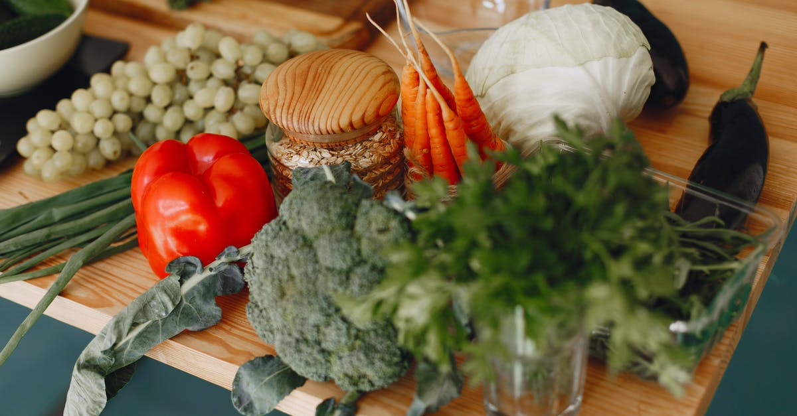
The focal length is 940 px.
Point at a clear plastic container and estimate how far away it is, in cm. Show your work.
Pixel: (725, 293)
Opposite edges: (652, 377), (749, 202)
Span in pixels = sqrt((749 - 652)**2 + (377 - 202)**2) = 200 px
Real span ~ 11.9 cm
Depth = focal length * real span / span in pixels = 940 * 11.9 / 200 = 55.9 cm
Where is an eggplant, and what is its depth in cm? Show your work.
Pixel: (730, 154)
Opposite edges: (714, 214), (762, 42)
Span in pixels = sqrt((762 - 714)**2 + (214 - 42)**2) = 179 px
Real span ~ 13.0 cm
Depth = focal length * real span / span in pixels = 940 * 13.0 / 179 = 68.3 cm
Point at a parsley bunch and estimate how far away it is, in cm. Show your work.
Pixel: (539, 257)
Opposite edges: (342, 301), (689, 228)
Span in pixels = sqrt((689 - 342)**2 + (301 - 228)**2) = 355 px
Real span ~ 18.0 cm
Depth = focal length * real span / span in pixels = 940 * 18.0 / 355 = 47.7 cm
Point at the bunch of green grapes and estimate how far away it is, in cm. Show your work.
Pixel: (160, 99)
Opposite edges: (19, 152), (318, 40)
Span in pixels = sqrt((318 - 19)**2 + (152 - 40)**2) = 319 px
Real span ~ 26.8 cm
Depth = focal length * real span / span in pixels = 940 * 26.8 / 319 = 79.0 cm
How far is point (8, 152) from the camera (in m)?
0.794
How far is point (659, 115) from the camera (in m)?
0.794
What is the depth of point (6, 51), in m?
0.775
